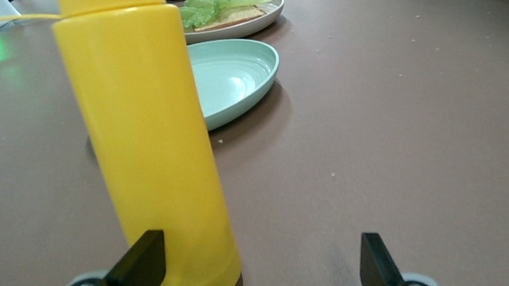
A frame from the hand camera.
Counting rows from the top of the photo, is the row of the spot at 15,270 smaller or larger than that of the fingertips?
The row number is larger for the spot at 15,270.
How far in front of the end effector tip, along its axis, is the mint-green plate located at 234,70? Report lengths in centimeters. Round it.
The along-axis distance from the fingertips to the mint-green plate located at 234,70 works out to 25 centimeters.
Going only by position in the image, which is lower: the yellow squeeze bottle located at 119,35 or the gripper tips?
The gripper tips are lower in the image.
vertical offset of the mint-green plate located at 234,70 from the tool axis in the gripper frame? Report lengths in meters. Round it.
In the gripper's own frame, the vertical correction needed to align with the mint-green plate located at 234,70 is 0.08 meters up.
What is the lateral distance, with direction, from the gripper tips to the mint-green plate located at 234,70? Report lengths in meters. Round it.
The side offset from the fingertips to the mint-green plate located at 234,70 works out to 0.05 meters left.
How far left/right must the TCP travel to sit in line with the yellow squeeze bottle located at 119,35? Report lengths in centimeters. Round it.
In the left-right direction, the yellow squeeze bottle located at 119,35 is displaced from the claw by 5 centimeters left.
